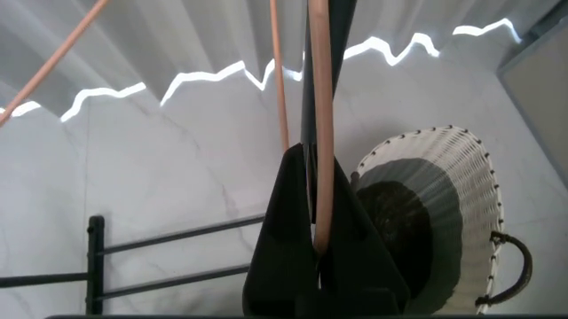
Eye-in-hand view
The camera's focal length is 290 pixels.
(1) Which one's further back, the spot at x=377, y=87 or the spot at x=157, y=298? Tell me briefly.
Solution: The spot at x=377, y=87 is more distant.
(2) Determine whether the spot at x=384, y=177 is positioned farther from the camera than the spot at x=80, y=109.
Solution: no
(3) How far is the spot at x=564, y=276 from where the picture was taken? A rough figure will do. Tell me briefly.
Solution: Roughly 94 cm from the viewpoint.
